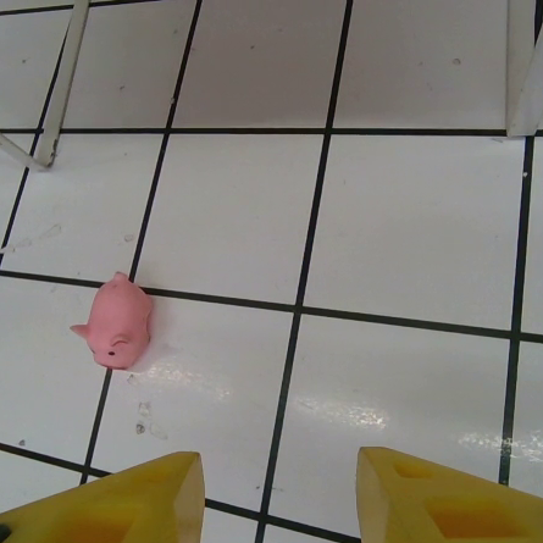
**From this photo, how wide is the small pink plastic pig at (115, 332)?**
Roughly 3.9 centimeters.

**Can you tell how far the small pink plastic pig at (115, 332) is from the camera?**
Roughly 24.2 centimeters.

